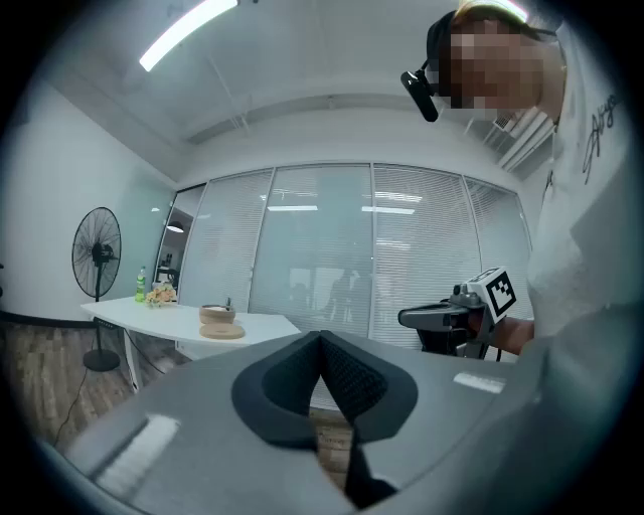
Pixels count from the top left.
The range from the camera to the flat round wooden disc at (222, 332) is 0.58 meters.
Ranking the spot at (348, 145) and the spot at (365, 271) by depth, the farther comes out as the spot at (348, 145).
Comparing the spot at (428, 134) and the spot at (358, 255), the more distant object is the spot at (428, 134).
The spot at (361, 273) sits 1.22 meters from the camera.
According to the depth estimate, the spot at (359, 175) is 1.42 meters from the camera.
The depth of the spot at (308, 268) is 1.30 meters.
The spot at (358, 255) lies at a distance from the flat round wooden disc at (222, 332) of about 1.08 meters.
